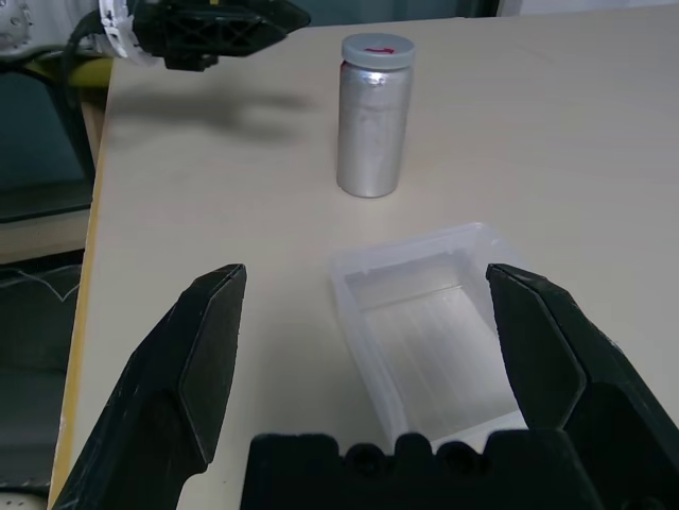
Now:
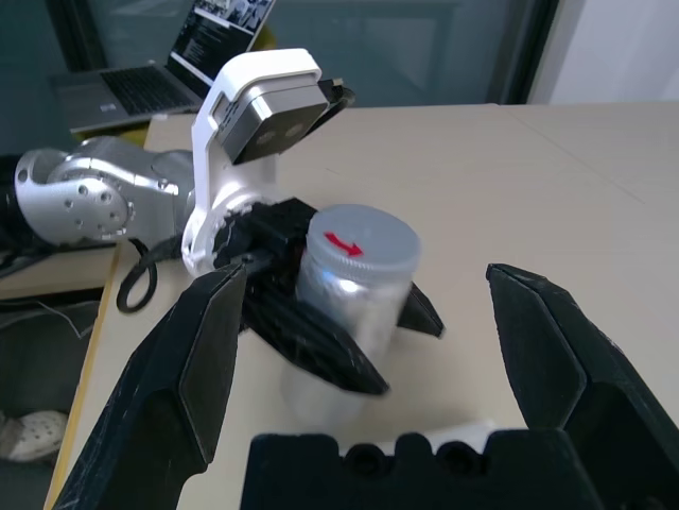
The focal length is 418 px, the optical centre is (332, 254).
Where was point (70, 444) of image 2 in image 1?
[85, 286]
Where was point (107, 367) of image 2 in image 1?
[111, 229]
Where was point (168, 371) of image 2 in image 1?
on the gripper
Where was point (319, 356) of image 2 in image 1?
moved
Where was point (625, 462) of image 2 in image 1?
on the gripper
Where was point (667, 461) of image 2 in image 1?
on the gripper
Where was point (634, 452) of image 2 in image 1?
on the gripper
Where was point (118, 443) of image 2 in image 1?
on the gripper
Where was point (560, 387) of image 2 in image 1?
on the gripper
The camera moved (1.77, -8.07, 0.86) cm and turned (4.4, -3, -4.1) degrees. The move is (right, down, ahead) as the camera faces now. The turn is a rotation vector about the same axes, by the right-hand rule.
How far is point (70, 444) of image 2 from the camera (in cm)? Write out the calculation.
In image 1: (85, 286)
Lens distortion: small
Without the rotation = (85, 286) rotated by (-4.4, 3, 4.1) degrees = (109, 300)
Shift in y = 300 - 444 = -144 px
Pixels from centre = 300 - 254 = 46 px
Depth = (focal length * move down - pixels from centre * move ahead) / shift = (418 * (-8.07) - 46 * 0.86) / (-144) = (-3373.26 - 39.56) / (-144) = -3412.82 / (-144) = 23.7 cm
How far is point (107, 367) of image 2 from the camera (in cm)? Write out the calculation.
In image 1: (111, 229)
Lens distortion: small
Without the rotation = (111, 229) rotated by (-4.4, 3, 4.1) degrees = (140, 247)
Shift in y = 247 - 367 = -120 px
Pixels from centre = 247 - 254 = -7 px
Depth = (focal length * move down - pixels from centre * move ahead) / shift = (418 * (-8.07) - (-7) * 0.86) / (-120) = (-3373.26 - (-6.02)) / (-120) = -3367.24 / (-120) = 28.1 cm
